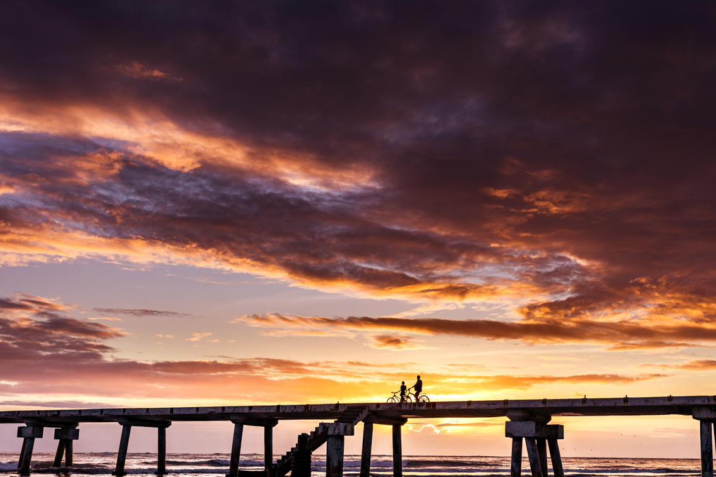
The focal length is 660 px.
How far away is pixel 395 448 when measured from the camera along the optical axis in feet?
160

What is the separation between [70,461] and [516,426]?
46.8 meters

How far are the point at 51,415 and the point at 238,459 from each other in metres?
16.5

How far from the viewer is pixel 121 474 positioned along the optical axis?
50.8m

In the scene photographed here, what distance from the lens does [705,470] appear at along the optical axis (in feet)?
109

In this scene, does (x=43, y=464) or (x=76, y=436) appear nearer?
(x=76, y=436)

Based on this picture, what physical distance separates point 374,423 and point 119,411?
764 inches

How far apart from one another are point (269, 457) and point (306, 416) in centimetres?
870

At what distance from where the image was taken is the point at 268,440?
5260 cm

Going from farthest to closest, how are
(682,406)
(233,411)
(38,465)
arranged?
(38,465) > (233,411) > (682,406)

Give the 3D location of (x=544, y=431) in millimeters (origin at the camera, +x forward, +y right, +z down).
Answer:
(38535, 10870, 11266)

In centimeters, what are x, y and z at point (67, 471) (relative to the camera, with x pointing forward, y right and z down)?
(6134, -2691, 2160)

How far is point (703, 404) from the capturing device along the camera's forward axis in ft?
110

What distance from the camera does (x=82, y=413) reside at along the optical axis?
51310mm

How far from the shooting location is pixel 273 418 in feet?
159

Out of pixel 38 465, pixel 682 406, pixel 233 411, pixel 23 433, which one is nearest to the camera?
pixel 682 406

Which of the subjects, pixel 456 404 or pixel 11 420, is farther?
pixel 11 420

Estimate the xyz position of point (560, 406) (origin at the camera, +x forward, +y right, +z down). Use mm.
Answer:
(35900, 10985, 9130)

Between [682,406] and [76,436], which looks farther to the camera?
[76,436]

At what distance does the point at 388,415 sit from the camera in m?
43.3

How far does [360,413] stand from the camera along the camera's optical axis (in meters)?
41.2

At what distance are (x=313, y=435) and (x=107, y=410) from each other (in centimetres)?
1838

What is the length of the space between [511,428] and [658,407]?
7.94 metres
